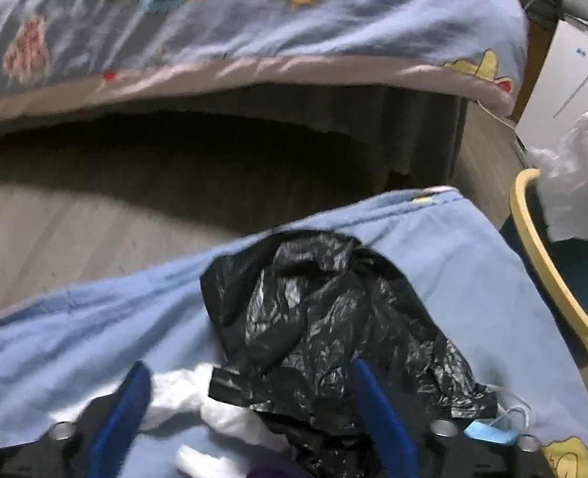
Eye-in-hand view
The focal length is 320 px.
- Which is the more distant of the spot at <289, 326> and the spot at <369, 182>?
- The spot at <369, 182>
- Please compute the straight-line distance between the spot at <454, 291> and the spot at <289, 326>. Round it.
- 16 centimetres
- The spot at <189, 442> is how far from the camera? Round it.
- 14 centimetres
- Tell me if the spot at <51, 58> is nearer to the camera than 70 centimetres. True or false?
- True
- Is the spot at <113, 373> farther from the camera than the spot at <454, 291>, or is it the other way around?
- The spot at <454, 291>
- From the spot at <113, 373>, how far is the spot at <19, 406>? Round it.
- 7 centimetres
